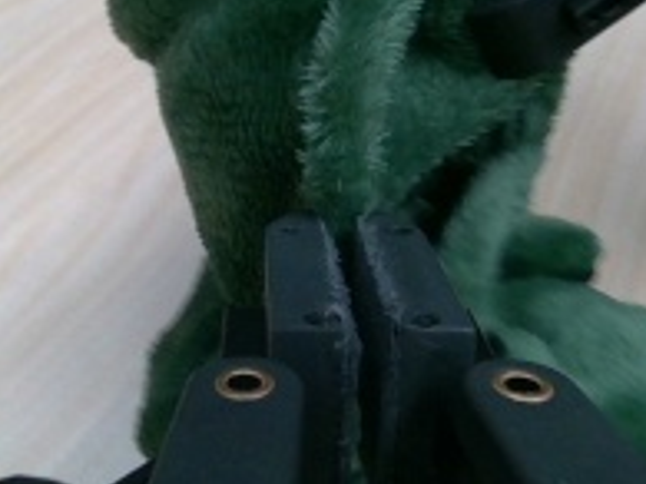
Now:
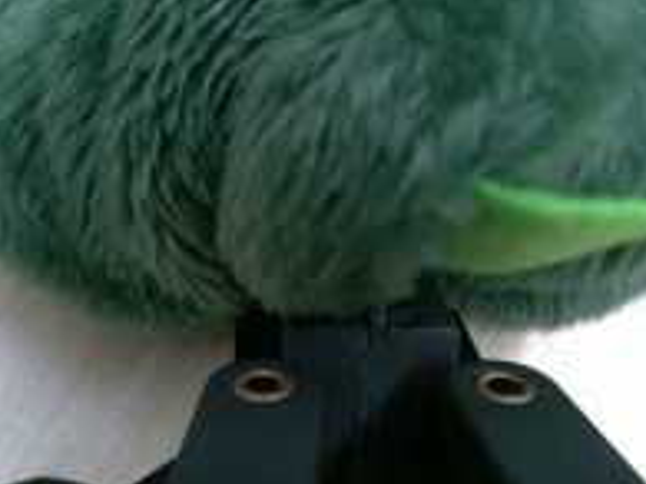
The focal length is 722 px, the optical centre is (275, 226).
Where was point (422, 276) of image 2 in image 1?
on the gripper
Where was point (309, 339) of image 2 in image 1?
on the gripper
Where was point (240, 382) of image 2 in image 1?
on the gripper
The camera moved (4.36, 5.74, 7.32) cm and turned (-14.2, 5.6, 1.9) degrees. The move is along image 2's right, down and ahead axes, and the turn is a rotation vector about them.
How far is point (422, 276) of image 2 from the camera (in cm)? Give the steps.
Same point in image 1: it moves with the camera, so can't triangulate
Depth by eye ~ 8.5 cm
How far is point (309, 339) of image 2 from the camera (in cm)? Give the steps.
Same point in image 1: it moves with the camera, so can't triangulate
Depth by eye ~ 7.8 cm
